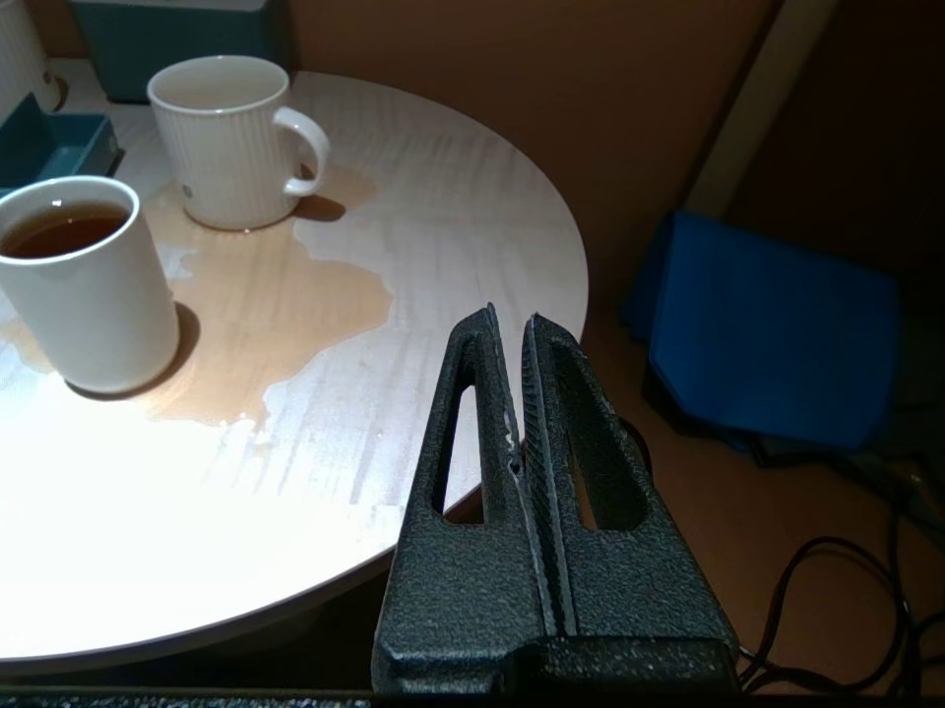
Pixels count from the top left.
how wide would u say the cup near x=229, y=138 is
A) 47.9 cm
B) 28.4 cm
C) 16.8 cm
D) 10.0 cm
D) 10.0 cm
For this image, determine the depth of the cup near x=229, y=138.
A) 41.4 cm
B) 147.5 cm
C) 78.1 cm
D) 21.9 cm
A) 41.4 cm
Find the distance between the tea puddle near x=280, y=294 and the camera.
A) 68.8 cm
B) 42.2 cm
B) 42.2 cm
